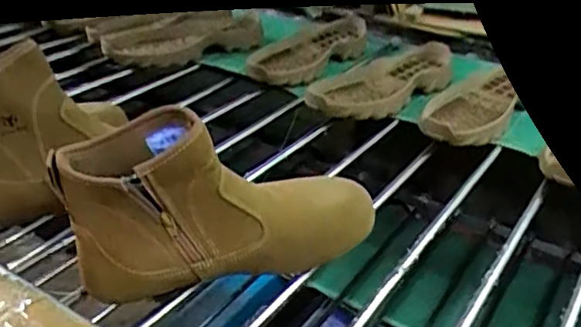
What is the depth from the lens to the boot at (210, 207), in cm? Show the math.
Edges: (76, 247), (370, 195)
Real size across the view ~ 24.6 cm
Size in the image = sqrt((370 - 76)**2 + (247 - 195)**2) = 299 px
Focal length ~ 600 px
Distance = focal length * real size / size in the image = 600 * 24.6 / 299 = 49.4 cm
